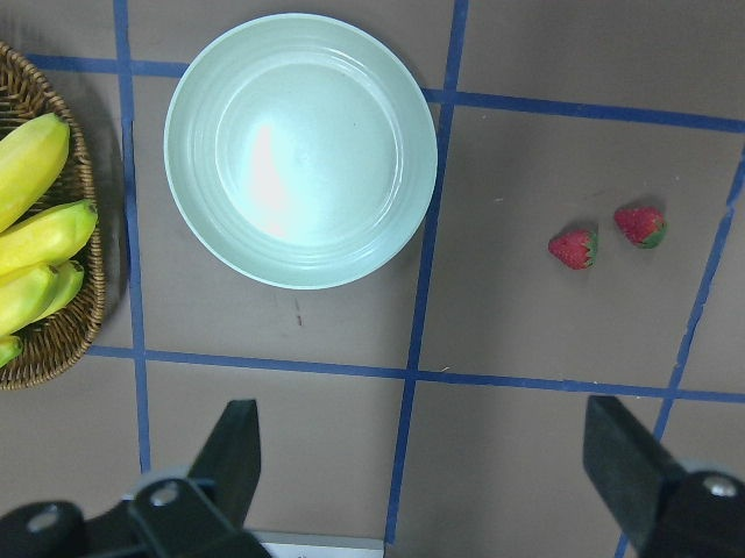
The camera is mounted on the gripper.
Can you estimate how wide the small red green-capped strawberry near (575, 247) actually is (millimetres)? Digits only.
36
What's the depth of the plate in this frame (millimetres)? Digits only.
413
